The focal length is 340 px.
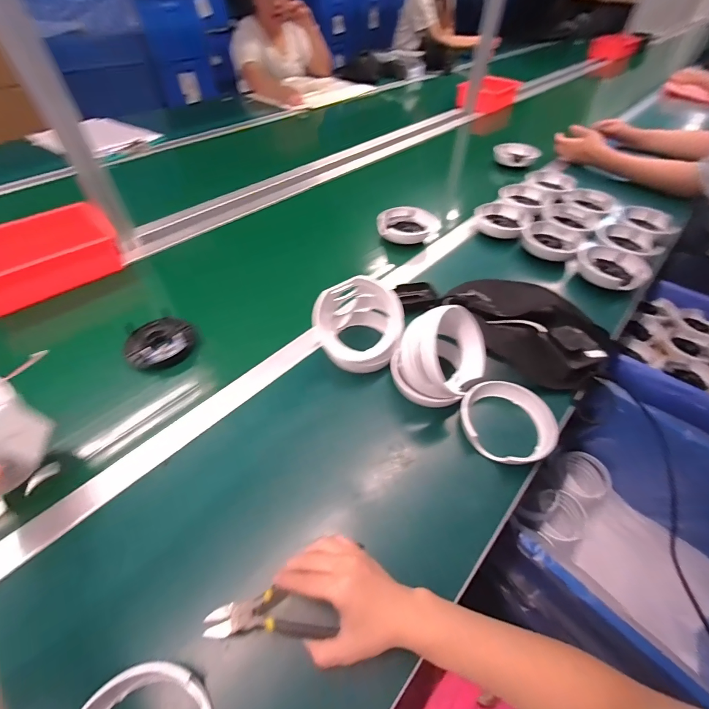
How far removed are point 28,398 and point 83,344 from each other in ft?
0.360

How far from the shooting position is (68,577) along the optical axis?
1.160ft

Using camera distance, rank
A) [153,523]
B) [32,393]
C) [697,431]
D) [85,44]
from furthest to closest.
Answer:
[85,44] > [697,431] > [32,393] > [153,523]

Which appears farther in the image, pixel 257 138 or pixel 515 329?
pixel 257 138

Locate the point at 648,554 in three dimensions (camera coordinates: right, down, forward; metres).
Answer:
(0.644, 0.439, 0.756)

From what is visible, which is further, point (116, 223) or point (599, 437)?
point (599, 437)

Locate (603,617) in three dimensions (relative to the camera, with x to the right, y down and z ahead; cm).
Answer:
(34.6, 36.6, 47.9)

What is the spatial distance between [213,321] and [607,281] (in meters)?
1.015

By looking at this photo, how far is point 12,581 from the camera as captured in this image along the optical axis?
324 mm

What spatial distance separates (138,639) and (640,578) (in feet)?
3.104

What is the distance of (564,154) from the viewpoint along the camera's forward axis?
3.638 feet

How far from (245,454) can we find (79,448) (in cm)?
23.2

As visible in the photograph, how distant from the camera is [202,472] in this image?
47.2 cm

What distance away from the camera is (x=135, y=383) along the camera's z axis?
60.4 centimetres

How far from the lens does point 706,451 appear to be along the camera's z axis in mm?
653

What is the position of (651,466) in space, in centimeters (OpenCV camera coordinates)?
(62.4, 23.6, 72.3)

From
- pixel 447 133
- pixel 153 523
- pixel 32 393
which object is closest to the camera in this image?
pixel 153 523

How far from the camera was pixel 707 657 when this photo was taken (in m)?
0.624

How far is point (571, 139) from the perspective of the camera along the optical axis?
1057mm

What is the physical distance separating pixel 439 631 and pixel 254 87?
198.9 centimetres

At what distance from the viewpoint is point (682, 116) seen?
5.770ft

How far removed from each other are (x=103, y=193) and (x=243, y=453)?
0.569 metres
